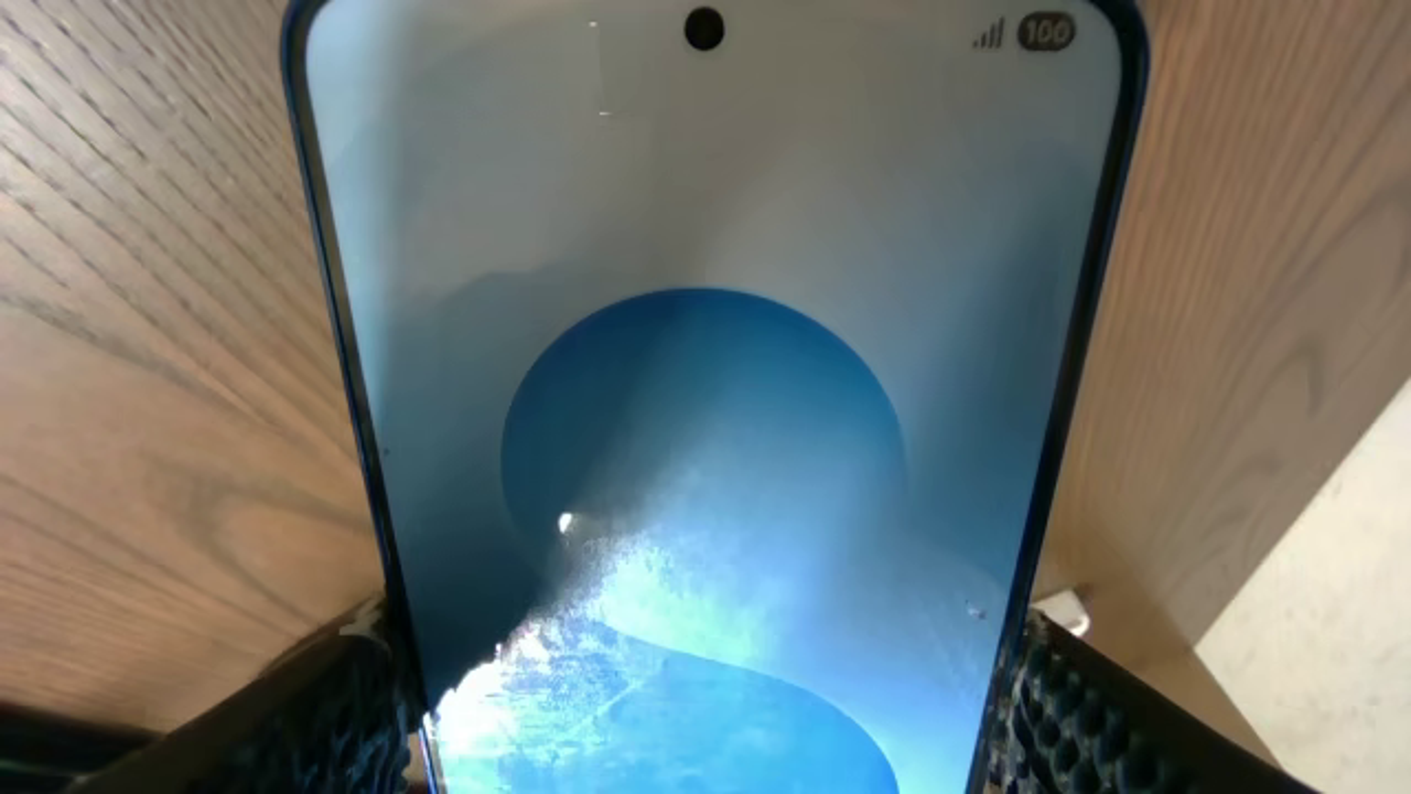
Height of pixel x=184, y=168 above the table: 0 millimeters
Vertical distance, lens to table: 175 millimeters
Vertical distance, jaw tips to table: 140 millimeters
